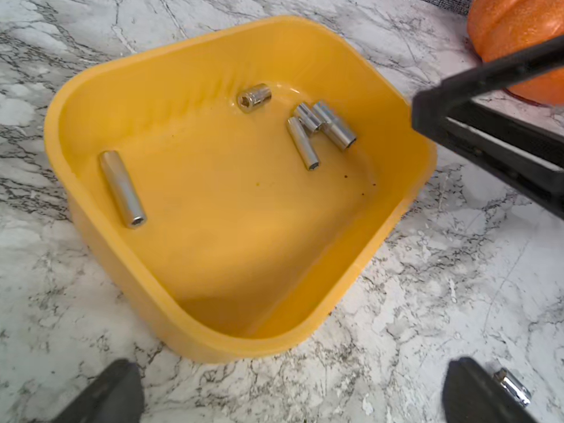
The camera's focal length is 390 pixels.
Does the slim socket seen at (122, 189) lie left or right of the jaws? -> Left
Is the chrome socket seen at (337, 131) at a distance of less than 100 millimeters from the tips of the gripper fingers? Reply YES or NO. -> NO
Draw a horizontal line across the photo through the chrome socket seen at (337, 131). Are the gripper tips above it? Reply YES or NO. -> NO
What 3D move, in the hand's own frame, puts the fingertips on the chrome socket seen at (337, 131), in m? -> Right: 0.043 meters, down: 0.040 meters, forward: 0.229 meters
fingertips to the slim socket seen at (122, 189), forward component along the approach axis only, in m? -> About 0.122 meters
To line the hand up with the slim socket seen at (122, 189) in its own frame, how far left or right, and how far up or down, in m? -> Left: 0.091 meters, down: 0.025 meters
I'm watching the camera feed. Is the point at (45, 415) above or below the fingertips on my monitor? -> Below
